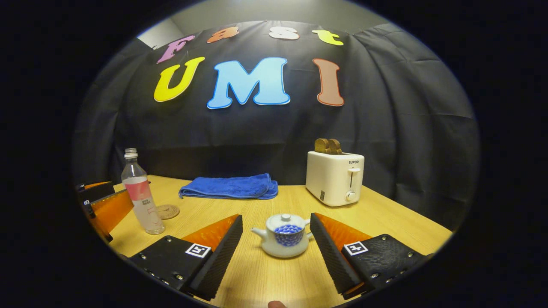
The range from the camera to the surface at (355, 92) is 54.1 cm.
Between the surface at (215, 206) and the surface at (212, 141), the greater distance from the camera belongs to the surface at (212, 141).
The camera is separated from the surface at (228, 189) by 42.8 cm.
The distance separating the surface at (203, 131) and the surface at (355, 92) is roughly 76.9 cm.
